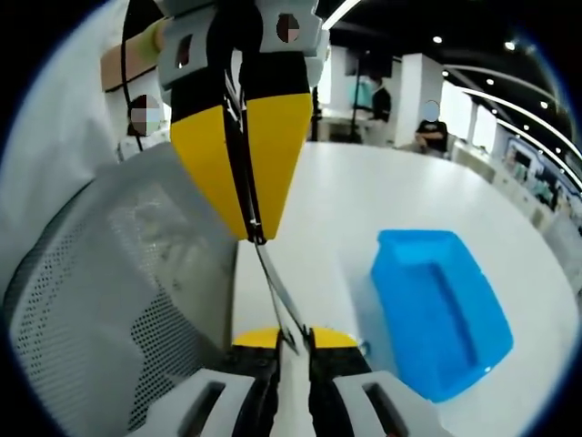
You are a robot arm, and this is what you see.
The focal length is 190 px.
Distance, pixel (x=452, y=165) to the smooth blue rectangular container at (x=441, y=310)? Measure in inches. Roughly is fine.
37 inches

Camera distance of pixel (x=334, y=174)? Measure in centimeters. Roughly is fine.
43 centimeters

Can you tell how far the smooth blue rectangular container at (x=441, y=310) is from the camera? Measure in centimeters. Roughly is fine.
16 centimeters

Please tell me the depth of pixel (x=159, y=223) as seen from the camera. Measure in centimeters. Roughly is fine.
17 centimeters

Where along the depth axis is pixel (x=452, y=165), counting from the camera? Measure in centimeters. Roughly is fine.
68 centimeters

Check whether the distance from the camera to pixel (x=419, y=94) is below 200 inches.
Yes

